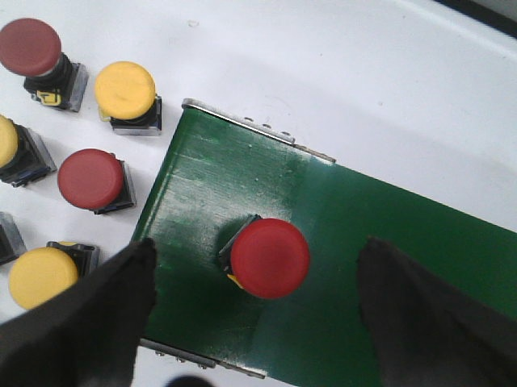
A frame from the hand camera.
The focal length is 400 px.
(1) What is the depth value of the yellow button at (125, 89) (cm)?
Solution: 25.5 cm
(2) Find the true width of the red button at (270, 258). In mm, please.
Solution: 39 mm
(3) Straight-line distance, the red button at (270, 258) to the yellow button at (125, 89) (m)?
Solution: 0.147 m
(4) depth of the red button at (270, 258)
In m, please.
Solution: 0.189 m
